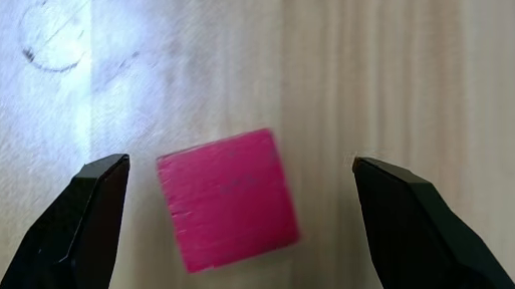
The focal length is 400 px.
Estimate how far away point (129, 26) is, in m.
0.166
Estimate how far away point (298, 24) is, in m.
0.170
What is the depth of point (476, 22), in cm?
17.3
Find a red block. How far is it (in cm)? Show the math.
Location: (226, 193)
Edges: (212, 143), (244, 257)
Apparent size = sqrt((244 - 212)^2 + (257 - 143)^2) = 118 px
Physical size ≈ 4.9 cm
Distance from the camera = focal length * physical size / apparent size = 400 * 4.9 / 118 = 16.6 cm
